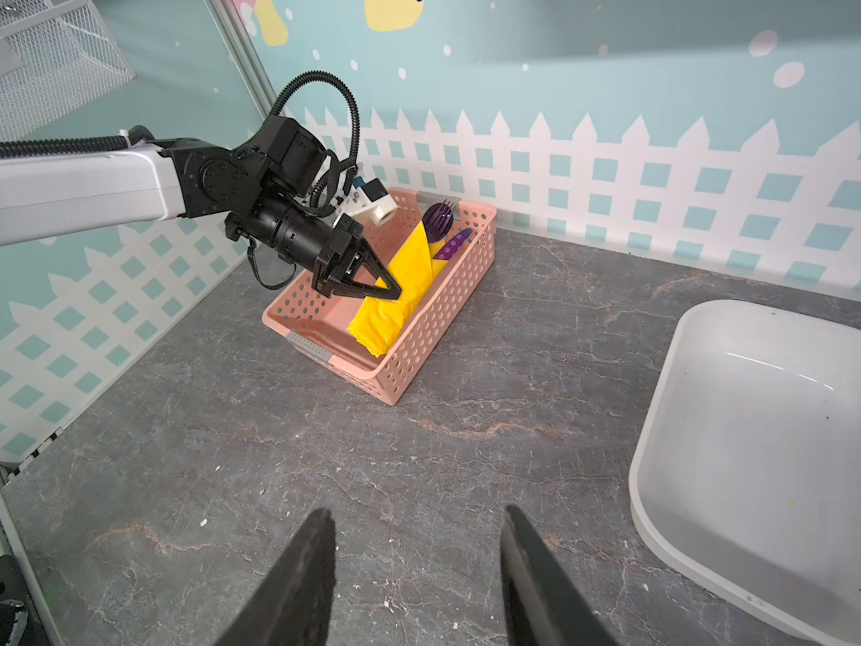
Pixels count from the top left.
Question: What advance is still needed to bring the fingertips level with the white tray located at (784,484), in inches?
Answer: About 6.4 inches

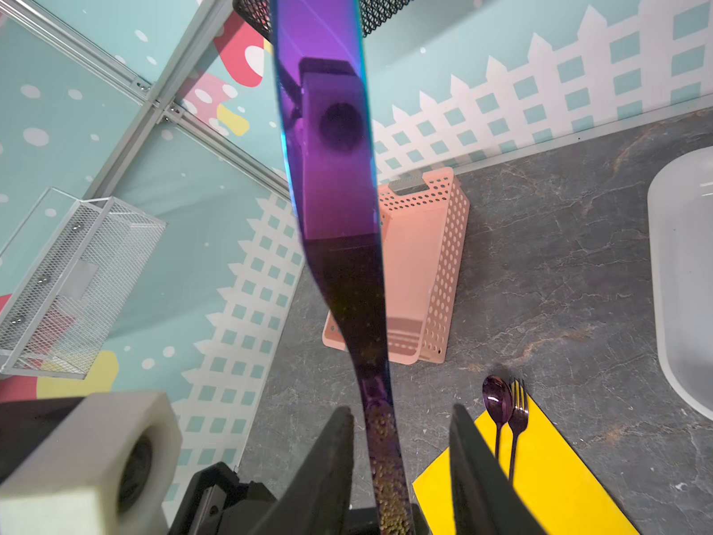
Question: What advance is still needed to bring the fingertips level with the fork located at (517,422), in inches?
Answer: About 6.9 inches

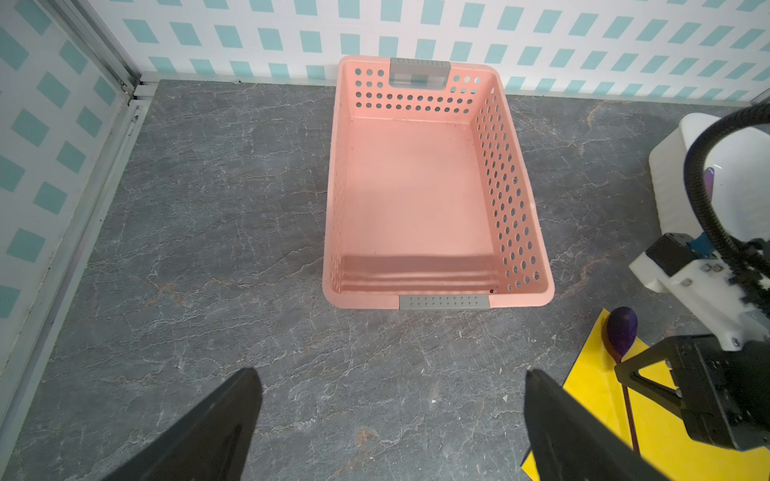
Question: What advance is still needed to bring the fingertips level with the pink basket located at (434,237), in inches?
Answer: About 9.6 inches

